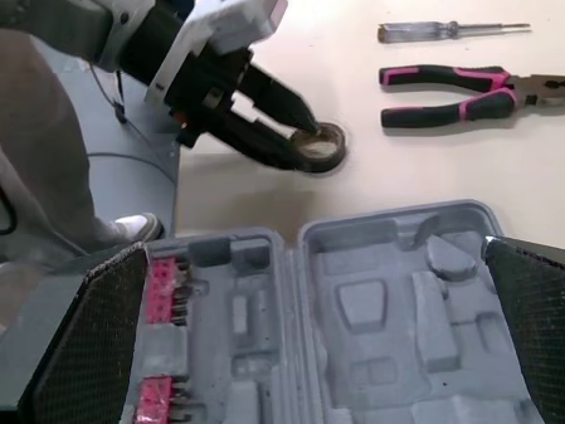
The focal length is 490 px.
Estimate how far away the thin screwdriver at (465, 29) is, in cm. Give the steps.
True size ~ 13.4 cm
Opposite edges: (377, 33), (530, 27)
Size in pixels = sqrt((530 - 377)**2 + (33 - 27)**2) = 153 px
Distance = focal length * true size / size in pixels = 490 * 13.4 / 153 = 42.9 cm
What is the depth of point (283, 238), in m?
0.33
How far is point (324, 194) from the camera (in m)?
0.35
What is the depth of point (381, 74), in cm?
40.4
